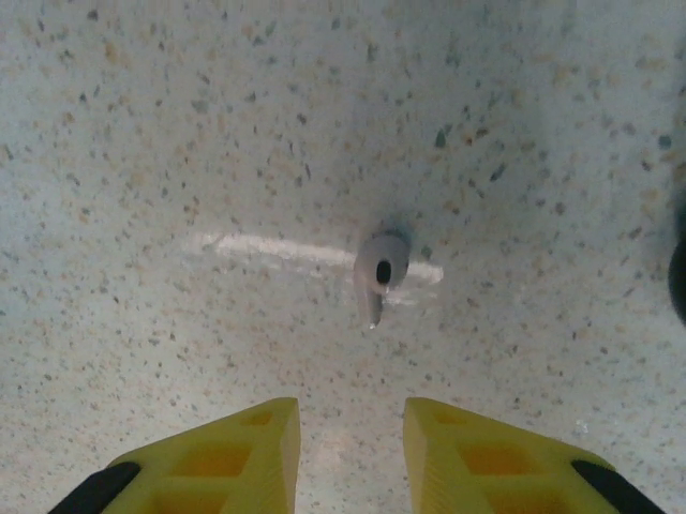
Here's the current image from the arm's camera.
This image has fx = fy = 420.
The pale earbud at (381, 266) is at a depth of 10.5 centimeters.
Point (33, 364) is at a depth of 18.6 centimeters.
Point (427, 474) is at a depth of 6.9 centimeters.
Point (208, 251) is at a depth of 13.3 centimeters.
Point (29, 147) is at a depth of 12.7 centimeters.
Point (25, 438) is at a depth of 22.3 centimeters.
